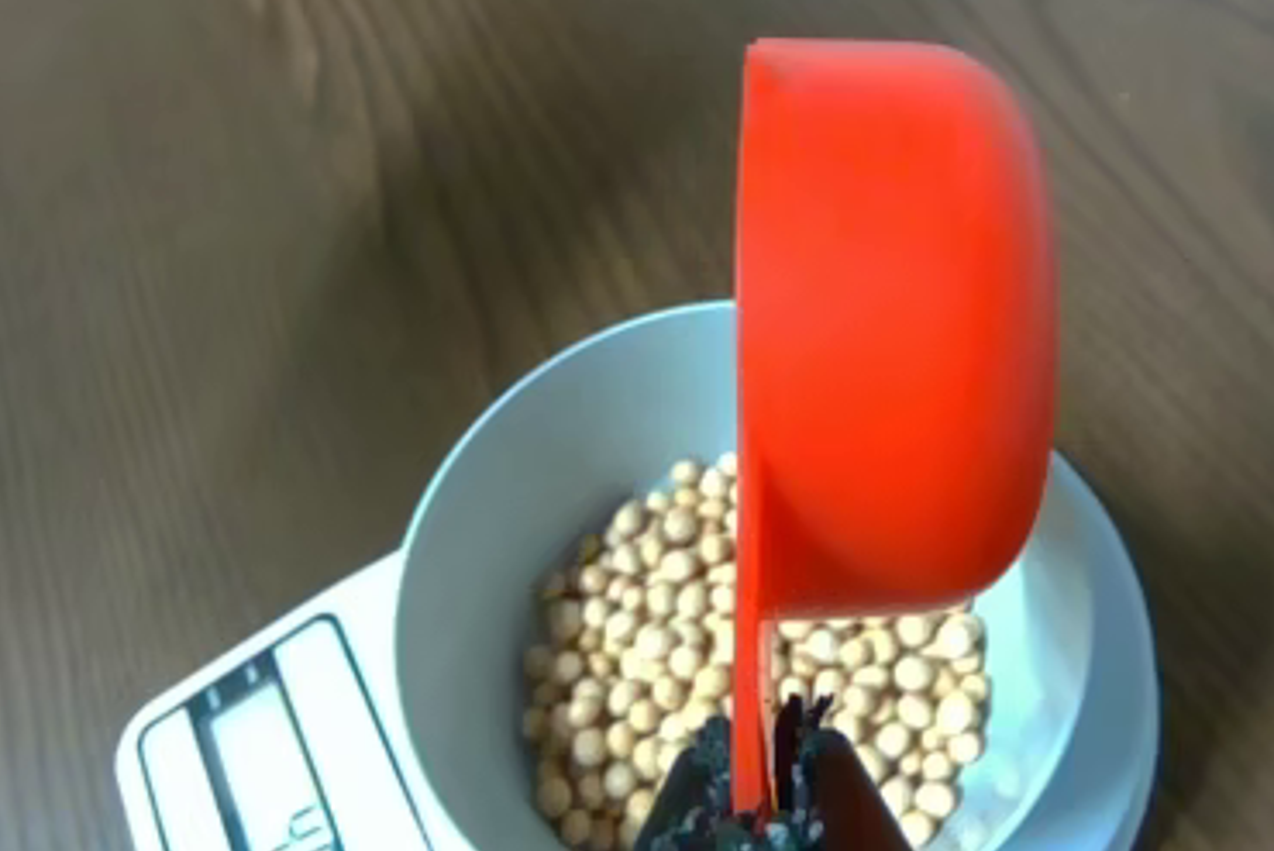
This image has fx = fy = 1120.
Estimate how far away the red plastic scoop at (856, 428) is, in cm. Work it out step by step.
True size ≈ 2.8 cm
Endpoints: (743, 428), (1050, 430)
Apparent size = √((1050 - 743)² + (430 - 428)²) = 307 px
Depth = focal length · true size / apparent size = 1120 · 2.8 / 307 = 10.2 cm
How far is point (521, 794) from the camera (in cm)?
20.7
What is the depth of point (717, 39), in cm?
39.1
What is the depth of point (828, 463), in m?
0.097
